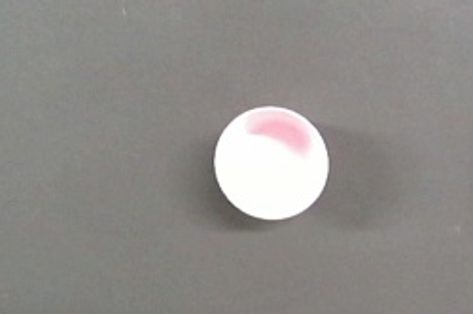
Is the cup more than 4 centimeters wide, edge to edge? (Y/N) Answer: Y
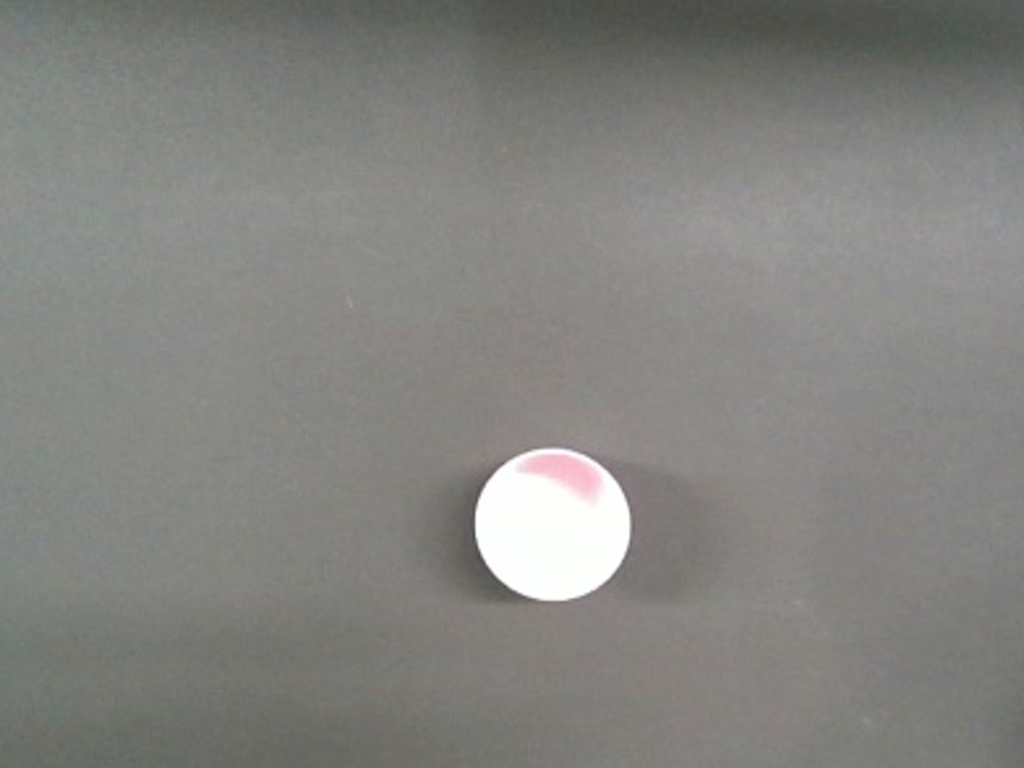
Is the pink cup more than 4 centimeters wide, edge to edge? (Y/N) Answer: Y
